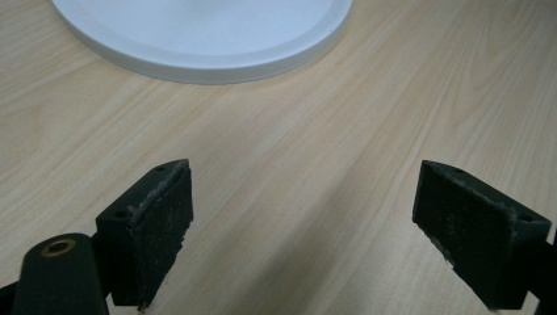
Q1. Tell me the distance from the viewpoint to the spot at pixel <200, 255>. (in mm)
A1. approx. 123 millimetres

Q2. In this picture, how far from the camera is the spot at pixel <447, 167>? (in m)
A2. approx. 0.084 metres

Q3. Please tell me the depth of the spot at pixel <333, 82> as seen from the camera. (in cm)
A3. approx. 17.8 centimetres

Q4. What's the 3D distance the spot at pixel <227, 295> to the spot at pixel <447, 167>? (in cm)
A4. approx. 9.5 centimetres

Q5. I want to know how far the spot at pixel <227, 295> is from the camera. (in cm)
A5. approx. 11.7 centimetres

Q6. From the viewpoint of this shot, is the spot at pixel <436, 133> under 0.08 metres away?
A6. no

